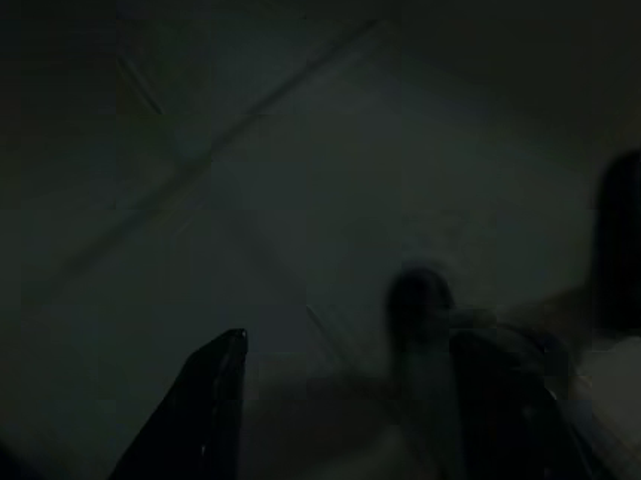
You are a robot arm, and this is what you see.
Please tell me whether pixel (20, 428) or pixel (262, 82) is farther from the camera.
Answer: pixel (20, 428)
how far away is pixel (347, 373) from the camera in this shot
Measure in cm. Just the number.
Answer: 65.8
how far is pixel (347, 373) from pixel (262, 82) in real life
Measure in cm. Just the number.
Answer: 32.2
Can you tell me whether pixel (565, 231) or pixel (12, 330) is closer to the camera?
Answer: pixel (565, 231)
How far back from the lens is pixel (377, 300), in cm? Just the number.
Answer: 64.0
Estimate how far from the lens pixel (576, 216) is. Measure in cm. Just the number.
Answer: 59.7
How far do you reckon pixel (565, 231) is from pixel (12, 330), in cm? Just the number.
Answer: 67.4
